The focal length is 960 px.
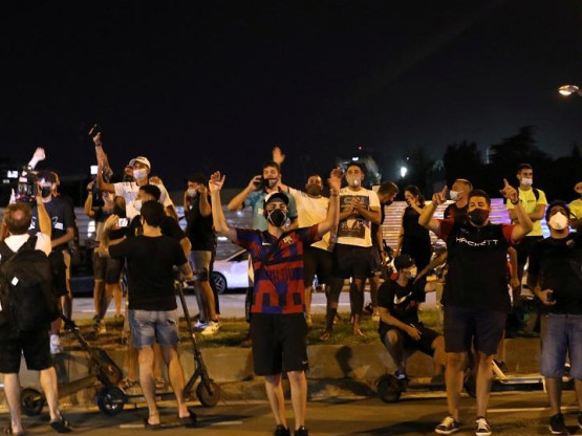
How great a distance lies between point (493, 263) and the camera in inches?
333

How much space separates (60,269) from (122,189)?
130cm

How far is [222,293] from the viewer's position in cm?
2278

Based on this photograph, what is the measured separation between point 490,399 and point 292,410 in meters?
2.21

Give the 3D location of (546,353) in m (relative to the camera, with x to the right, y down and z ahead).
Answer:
(2.32, 1.23, 8.60)

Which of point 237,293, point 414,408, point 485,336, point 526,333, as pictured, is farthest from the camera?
point 237,293

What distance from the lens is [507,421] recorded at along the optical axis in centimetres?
914

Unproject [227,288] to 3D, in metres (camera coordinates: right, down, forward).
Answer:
(-1.52, 1.68, 22.80)

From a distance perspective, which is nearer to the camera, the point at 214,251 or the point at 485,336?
the point at 485,336

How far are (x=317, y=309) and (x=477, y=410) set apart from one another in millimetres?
8942

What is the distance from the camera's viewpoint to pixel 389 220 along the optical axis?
88.1ft

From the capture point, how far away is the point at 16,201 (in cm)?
992

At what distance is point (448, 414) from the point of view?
9.50 m

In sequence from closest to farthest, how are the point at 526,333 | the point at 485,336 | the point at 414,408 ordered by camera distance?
1. the point at 485,336
2. the point at 414,408
3. the point at 526,333

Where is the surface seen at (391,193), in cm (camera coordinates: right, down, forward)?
(140, -34, 1325)

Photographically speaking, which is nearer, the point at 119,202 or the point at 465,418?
the point at 465,418

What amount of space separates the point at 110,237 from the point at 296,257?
3.20 meters

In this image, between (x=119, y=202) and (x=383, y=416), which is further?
(x=119, y=202)

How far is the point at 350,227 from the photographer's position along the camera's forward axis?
12478 mm

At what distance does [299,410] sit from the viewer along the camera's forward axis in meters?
8.17

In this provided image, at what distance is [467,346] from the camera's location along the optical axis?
8628 mm

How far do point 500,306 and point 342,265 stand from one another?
4208 mm

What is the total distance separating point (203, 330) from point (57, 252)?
2279 millimetres
